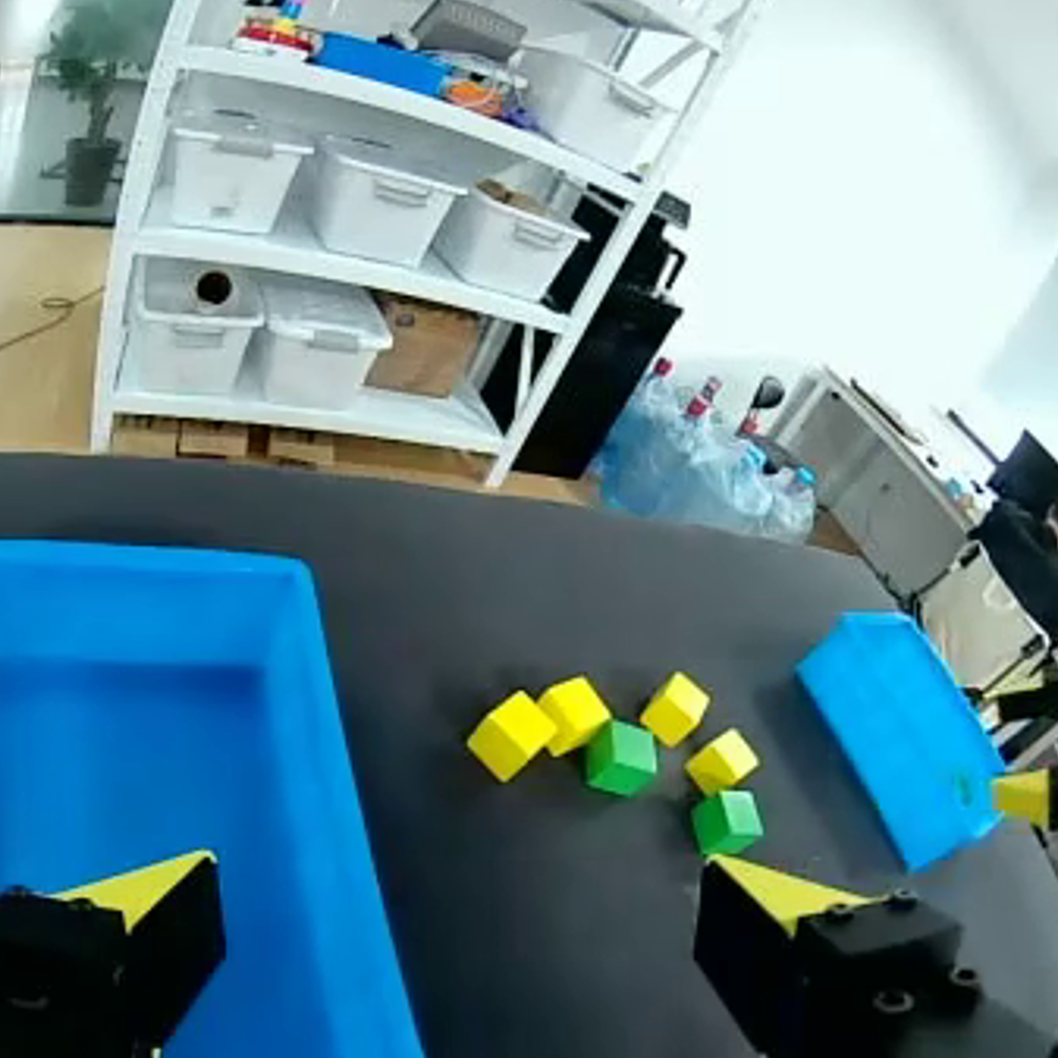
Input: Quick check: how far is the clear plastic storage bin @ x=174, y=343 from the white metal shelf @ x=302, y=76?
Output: 25.4 inches
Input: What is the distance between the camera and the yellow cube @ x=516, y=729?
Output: 13.1 inches
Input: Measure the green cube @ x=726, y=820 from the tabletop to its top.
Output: 1.2 inches
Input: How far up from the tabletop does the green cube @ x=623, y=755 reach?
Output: 1.1 inches
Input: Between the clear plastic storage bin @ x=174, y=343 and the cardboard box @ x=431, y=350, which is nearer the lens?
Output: the clear plastic storage bin
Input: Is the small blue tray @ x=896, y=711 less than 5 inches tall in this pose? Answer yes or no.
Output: yes
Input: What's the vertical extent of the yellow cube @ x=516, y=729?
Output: 1.2 inches
